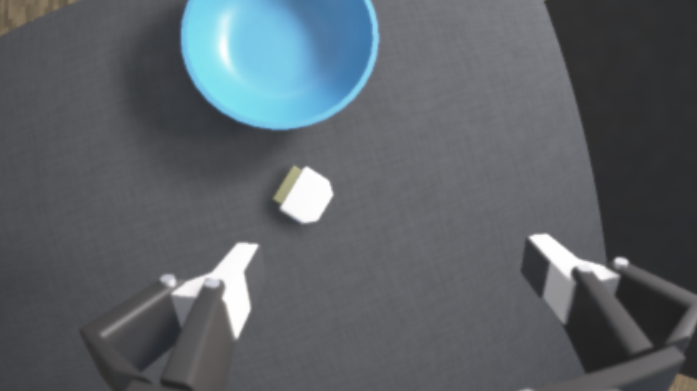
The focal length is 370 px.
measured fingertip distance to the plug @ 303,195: 0.089m
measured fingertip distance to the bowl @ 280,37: 0.146m
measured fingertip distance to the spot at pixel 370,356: 0.128m
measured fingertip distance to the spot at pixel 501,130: 0.164m
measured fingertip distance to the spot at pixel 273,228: 0.099m
